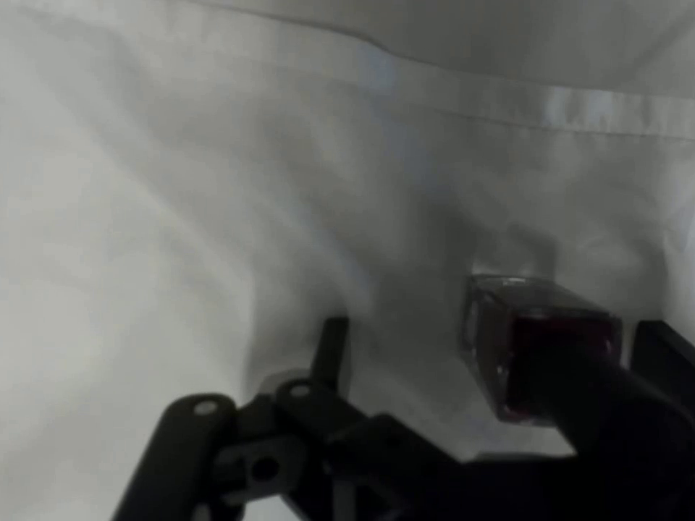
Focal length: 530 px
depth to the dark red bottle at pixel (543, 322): 12 centimetres.
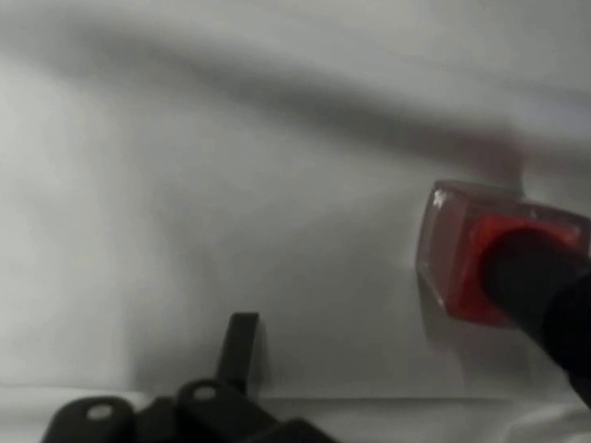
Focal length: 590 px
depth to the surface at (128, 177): 17 centimetres.
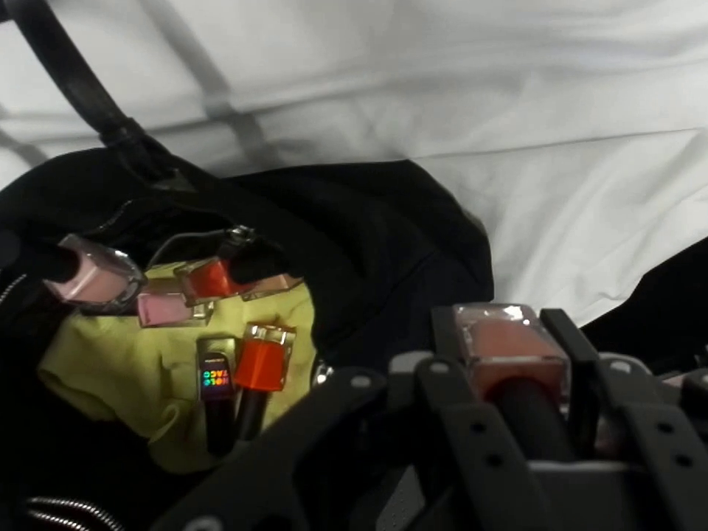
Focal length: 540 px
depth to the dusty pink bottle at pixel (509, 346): 14 centimetres.
